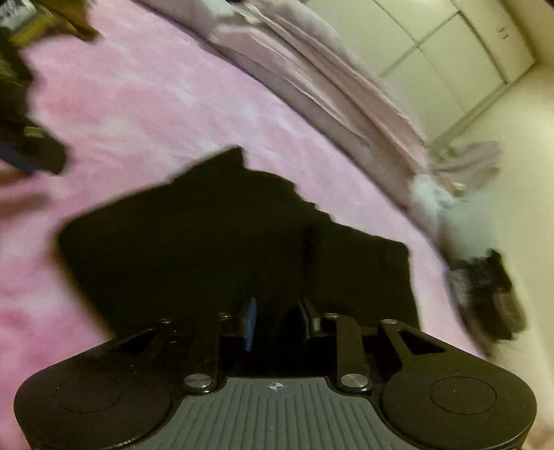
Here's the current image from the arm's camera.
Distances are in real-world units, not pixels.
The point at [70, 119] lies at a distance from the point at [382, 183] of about 31.8 inches.
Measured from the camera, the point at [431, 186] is 33.7 inches away.
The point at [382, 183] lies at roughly 31.0 inches from the camera.
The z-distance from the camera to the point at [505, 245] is 34.8 inches.
